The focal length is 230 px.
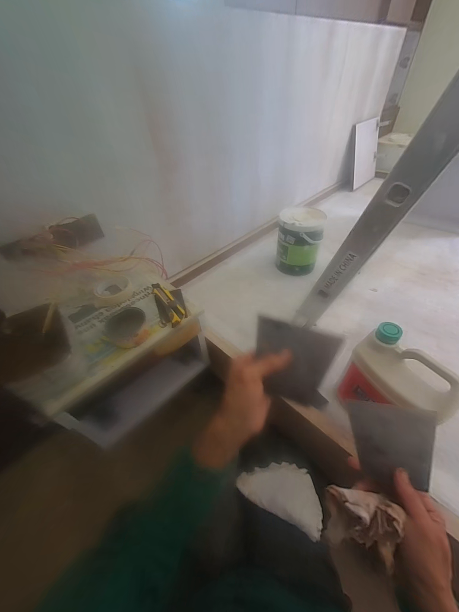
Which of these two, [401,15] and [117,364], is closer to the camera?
[117,364]

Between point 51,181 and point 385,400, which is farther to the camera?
point 51,181

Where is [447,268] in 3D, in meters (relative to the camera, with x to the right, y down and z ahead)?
(0.892, -0.155, 0.961)

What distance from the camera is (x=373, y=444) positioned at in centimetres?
34.1

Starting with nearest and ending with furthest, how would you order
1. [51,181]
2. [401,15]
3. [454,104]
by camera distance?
[454,104], [51,181], [401,15]

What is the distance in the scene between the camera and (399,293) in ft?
2.817

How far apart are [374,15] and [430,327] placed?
1.499m

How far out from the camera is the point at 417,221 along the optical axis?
1176 millimetres

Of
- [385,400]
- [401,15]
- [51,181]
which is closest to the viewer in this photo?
[385,400]

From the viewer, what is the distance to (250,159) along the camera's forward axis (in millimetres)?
942

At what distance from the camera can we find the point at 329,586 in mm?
436

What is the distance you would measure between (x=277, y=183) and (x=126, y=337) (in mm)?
1033

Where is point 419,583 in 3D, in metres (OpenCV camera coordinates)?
(0.211, 0.308, 0.261)

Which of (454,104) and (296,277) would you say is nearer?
(454,104)

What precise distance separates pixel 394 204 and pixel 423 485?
415 millimetres

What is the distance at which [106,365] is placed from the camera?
466mm

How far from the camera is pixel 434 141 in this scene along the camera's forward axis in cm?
32.6

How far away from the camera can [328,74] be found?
1.044 metres

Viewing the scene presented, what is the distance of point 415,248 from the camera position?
107.2 cm

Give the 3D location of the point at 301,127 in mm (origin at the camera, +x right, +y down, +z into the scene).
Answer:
(330, -821, 1081)

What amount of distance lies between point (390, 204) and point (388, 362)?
0.284 m

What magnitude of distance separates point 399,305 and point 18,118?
44.41 inches

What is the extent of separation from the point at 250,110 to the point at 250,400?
978 mm
